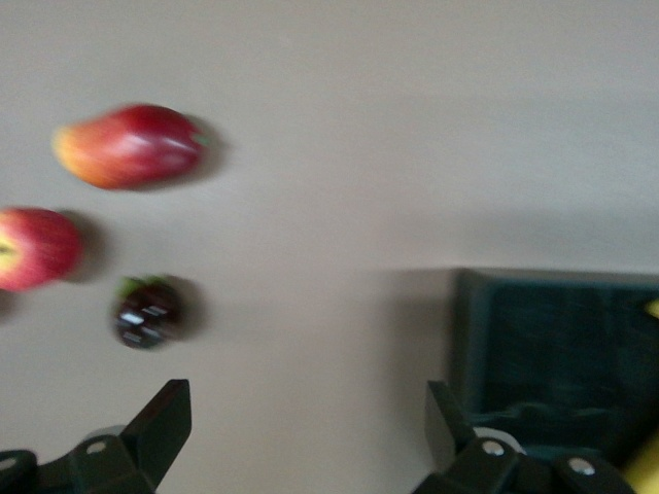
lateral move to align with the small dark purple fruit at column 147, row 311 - left by 14.4 cm
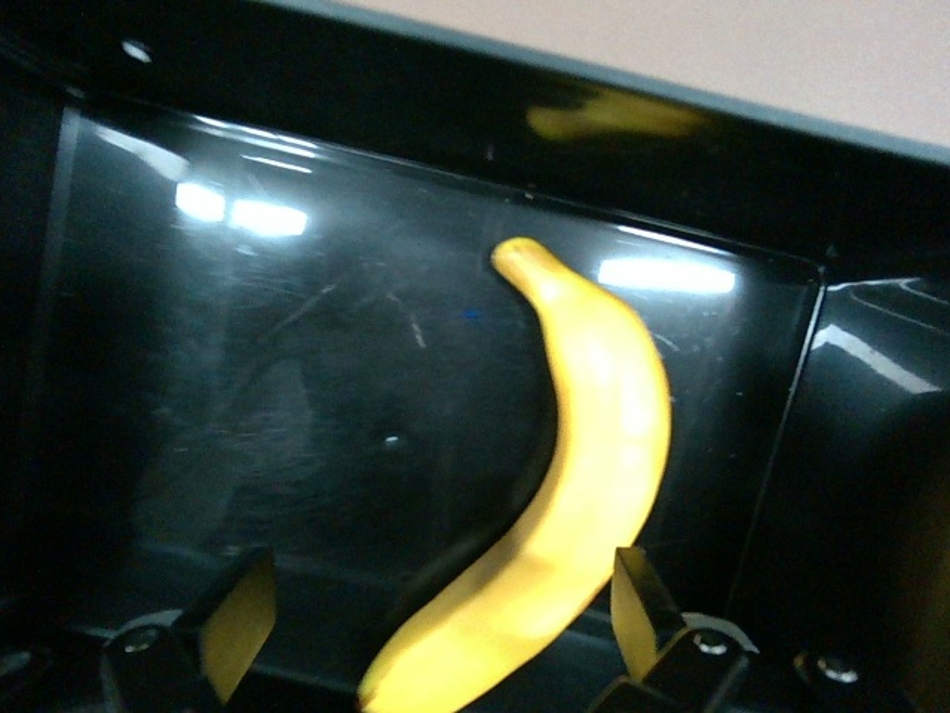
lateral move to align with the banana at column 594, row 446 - right by 4.8 cm
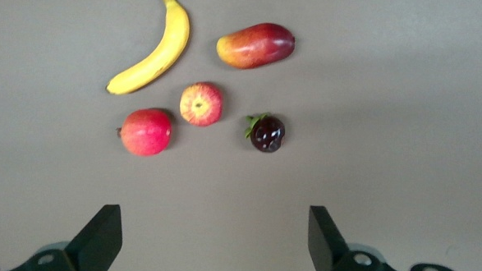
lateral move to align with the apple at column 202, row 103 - left by 4.0 cm
